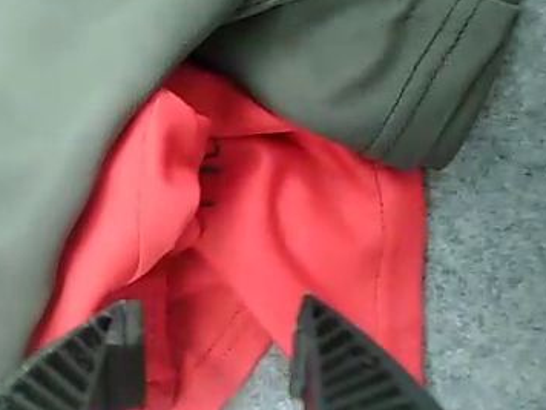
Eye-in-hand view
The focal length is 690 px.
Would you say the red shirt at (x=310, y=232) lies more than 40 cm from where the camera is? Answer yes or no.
no
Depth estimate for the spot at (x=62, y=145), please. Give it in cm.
That's 17.8 cm.
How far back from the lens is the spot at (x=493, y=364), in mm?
Around 255 mm.
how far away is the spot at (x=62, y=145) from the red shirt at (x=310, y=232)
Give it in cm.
My estimate is 9.4 cm.
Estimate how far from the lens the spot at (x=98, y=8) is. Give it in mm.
The camera is 196 mm from the spot at (x=98, y=8).
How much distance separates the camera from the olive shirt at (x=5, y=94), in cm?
Roughly 19.0 cm from the viewpoint.
